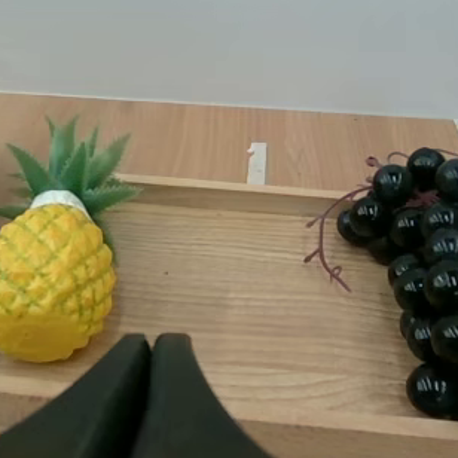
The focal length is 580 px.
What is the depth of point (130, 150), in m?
0.422
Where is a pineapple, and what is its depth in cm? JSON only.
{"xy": [42, 292], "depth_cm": 22.3}
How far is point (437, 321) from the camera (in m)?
0.226
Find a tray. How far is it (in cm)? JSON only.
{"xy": [307, 359], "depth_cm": 26.3}
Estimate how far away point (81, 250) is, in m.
0.239
